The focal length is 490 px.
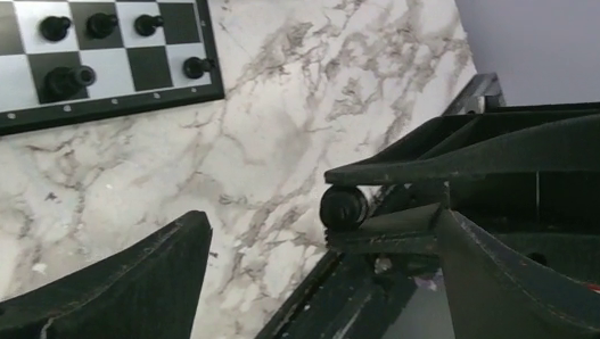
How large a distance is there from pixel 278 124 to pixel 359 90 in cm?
12.9

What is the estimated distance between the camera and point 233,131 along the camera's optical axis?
17.41 inches

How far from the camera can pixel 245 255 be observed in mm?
452

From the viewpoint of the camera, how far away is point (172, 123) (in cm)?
40.2

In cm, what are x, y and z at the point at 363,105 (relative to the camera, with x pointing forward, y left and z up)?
(56.3, -7.4, 7.4)

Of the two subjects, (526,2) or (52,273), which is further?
(526,2)

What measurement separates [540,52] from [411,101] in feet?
0.805

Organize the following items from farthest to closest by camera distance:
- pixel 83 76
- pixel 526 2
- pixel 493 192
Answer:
pixel 526 2 > pixel 83 76 > pixel 493 192

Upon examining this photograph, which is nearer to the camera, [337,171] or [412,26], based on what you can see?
[337,171]

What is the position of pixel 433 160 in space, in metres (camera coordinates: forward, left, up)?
(0.184, -0.051, 0.003)

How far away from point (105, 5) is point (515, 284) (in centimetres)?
34.1

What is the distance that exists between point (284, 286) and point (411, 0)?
39.7 cm

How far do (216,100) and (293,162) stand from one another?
0.336 feet

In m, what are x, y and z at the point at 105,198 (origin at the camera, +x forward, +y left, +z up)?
(0.368, 0.138, -0.021)

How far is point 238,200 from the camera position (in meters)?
0.446

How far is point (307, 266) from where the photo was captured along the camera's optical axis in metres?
0.507

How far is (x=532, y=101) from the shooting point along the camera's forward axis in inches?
30.02

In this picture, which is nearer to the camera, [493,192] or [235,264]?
[493,192]

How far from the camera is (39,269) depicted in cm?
34.0

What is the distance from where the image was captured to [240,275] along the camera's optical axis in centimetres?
45.0

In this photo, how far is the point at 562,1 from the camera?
64.3 cm

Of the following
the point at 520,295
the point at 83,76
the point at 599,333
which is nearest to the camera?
the point at 599,333

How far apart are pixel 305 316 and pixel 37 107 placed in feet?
1.018
